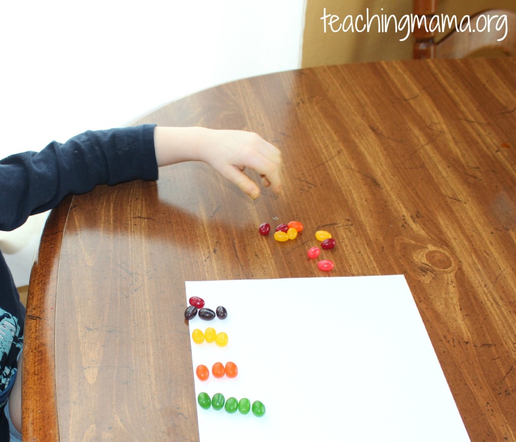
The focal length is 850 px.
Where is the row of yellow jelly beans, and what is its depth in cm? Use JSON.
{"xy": [210, 337], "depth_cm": 77.5}
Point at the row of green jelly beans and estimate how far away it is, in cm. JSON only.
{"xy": [231, 404], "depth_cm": 73.1}
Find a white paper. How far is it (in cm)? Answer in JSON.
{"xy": [324, 361], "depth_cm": 77.2}
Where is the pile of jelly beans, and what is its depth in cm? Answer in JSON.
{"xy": [293, 233], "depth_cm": 87.2}
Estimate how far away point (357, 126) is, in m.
1.031
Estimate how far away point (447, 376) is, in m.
0.763
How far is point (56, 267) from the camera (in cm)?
82.5
